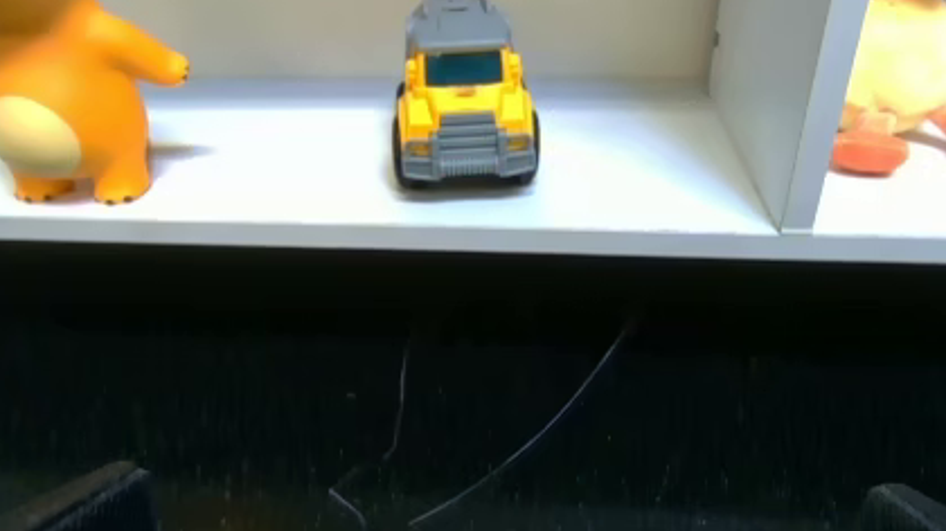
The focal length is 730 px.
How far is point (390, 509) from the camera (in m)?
0.291
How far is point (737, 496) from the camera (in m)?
0.291
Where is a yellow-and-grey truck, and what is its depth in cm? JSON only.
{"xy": [465, 93], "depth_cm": 30.1}
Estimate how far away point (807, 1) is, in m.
0.270
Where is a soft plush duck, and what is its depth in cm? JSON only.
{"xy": [911, 25], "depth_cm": 32.3}
